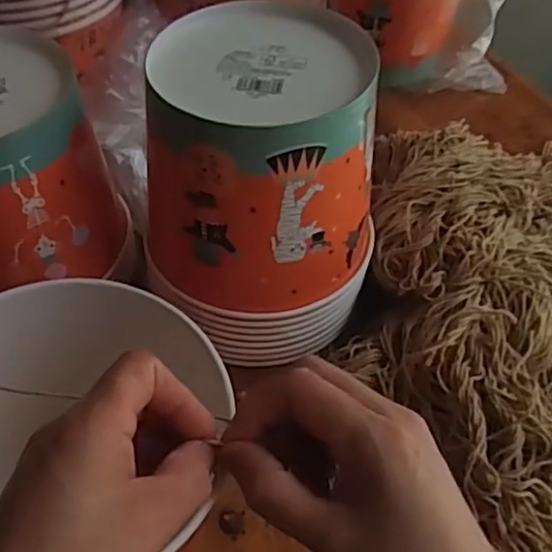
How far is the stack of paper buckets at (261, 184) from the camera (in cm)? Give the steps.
Opposite edges: (259, 0), (259, 368)
Physical span ≈ 24.2 cm
Apparent span = 368 − 0 = 368 px
Focal length ≈ 630 px
Distance from the camera = focal length × physical span / apparent span = 630 × 24.2 / 368 = 41.4 cm
